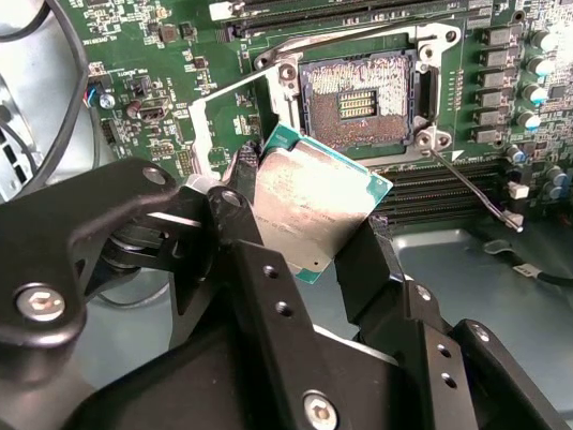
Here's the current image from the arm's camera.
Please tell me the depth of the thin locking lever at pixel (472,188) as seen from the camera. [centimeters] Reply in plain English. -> From the viewpoint of this photo, the thin locking lever at pixel (472,188) is 26 cm away.
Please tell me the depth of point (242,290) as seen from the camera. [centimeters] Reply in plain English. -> From the viewpoint of this photo, point (242,290) is 8 cm away.
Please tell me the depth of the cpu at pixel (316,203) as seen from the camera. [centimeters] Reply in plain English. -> From the viewpoint of this photo, the cpu at pixel (316,203) is 15 cm away.
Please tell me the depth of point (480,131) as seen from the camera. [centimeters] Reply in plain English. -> From the viewpoint of this photo, point (480,131) is 24 cm away.
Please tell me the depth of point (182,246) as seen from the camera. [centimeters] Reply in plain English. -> From the viewpoint of this photo, point (182,246) is 11 cm away.
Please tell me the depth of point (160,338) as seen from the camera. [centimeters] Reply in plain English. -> From the viewpoint of this photo, point (160,338) is 23 cm away.
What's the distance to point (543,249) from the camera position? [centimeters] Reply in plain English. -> The distance from the camera to point (543,249) is 25 cm.
